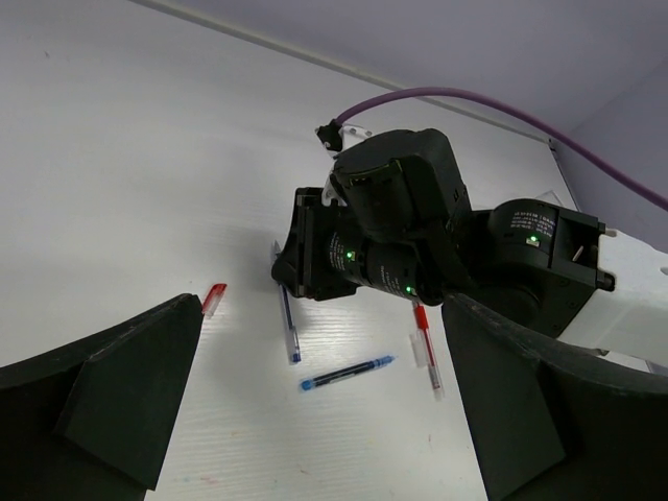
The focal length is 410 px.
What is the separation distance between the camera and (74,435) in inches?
3.14

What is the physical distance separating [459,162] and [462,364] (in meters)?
0.636

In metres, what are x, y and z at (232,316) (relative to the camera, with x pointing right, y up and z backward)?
(-0.102, -0.059, -0.399)

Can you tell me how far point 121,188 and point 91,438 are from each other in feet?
1.223

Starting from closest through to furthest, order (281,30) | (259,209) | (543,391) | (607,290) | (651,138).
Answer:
(543,391), (607,290), (259,209), (281,30), (651,138)

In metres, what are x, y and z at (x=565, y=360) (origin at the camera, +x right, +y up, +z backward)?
(0.046, -0.021, -0.082)

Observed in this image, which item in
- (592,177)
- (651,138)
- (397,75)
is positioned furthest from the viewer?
(592,177)

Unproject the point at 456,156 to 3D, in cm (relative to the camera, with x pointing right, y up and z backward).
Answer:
(21.0, 17.6, -71.5)

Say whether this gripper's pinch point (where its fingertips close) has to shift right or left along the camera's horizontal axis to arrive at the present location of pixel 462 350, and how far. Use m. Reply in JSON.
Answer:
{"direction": "right", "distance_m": 0.046}

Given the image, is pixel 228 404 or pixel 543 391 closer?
pixel 543 391

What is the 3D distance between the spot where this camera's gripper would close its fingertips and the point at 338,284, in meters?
0.215

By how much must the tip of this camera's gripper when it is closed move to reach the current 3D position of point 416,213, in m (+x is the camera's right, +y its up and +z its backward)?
(0.054, 0.042, -0.096)

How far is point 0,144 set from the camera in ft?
1.206

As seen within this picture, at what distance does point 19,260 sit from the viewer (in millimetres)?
334

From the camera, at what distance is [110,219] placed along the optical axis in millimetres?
384

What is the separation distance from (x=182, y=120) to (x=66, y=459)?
1.515 ft

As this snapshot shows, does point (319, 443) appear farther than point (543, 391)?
Yes

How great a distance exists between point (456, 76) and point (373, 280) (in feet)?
2.026

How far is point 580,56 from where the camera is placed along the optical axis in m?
0.758

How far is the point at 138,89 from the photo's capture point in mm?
465

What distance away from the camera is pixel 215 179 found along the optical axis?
0.460 metres

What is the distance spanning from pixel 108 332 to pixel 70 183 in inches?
13.78

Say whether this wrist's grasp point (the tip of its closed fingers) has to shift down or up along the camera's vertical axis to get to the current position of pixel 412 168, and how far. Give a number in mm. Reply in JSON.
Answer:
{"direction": "up", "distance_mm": 66}

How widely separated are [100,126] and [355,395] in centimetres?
38.5

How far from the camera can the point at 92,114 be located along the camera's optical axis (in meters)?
0.424

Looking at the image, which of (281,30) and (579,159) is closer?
(281,30)

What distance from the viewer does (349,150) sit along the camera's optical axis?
0.267 metres
